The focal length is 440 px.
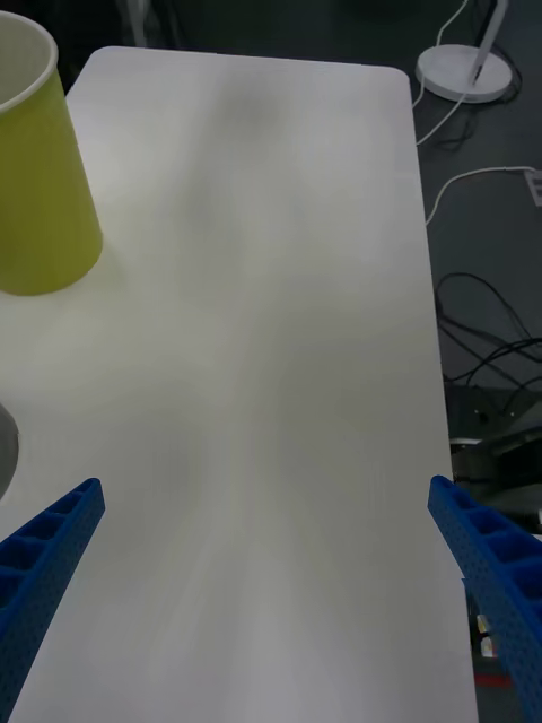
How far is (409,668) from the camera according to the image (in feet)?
1.192

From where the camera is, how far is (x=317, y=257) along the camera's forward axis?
0.591m

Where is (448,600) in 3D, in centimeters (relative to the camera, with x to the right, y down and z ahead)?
(15.9, 20.9, 38.9)

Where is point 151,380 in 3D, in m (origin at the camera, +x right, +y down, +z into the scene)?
(-0.130, 0.018, 0.492)

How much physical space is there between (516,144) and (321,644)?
7.287ft

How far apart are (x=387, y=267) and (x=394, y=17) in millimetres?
2790

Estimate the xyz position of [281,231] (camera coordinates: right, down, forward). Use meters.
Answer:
(0.017, -0.184, 0.614)

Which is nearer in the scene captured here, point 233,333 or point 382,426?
point 382,426

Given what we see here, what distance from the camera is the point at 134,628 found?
1.222 feet

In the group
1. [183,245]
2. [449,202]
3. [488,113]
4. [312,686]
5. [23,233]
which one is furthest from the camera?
[488,113]

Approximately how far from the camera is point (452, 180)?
1.800 meters

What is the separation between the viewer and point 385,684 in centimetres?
35.8

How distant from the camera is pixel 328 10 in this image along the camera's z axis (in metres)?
2.599

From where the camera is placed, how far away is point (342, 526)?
0.419 metres

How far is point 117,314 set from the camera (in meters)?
0.536

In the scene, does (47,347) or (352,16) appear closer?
(47,347)

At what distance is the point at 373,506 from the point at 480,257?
144.1 cm

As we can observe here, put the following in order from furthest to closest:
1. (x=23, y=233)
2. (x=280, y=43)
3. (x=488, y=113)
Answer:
(x=280, y=43), (x=488, y=113), (x=23, y=233)

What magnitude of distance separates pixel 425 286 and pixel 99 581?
0.491m

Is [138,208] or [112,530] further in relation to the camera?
[138,208]

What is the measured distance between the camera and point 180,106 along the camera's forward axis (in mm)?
757

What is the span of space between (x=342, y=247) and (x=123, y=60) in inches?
23.60

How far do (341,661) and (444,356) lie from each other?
3.815 ft
